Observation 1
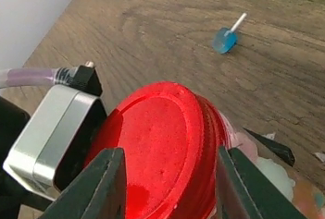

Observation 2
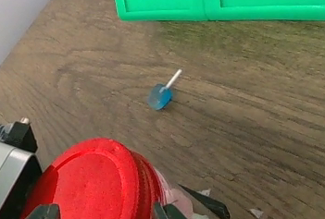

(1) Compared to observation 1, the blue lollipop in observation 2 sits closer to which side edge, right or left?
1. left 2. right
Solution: 1
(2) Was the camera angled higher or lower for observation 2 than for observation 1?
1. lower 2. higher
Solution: 2
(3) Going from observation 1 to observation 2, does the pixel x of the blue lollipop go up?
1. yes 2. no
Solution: 2
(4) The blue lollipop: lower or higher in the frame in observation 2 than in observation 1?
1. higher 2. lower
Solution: 2
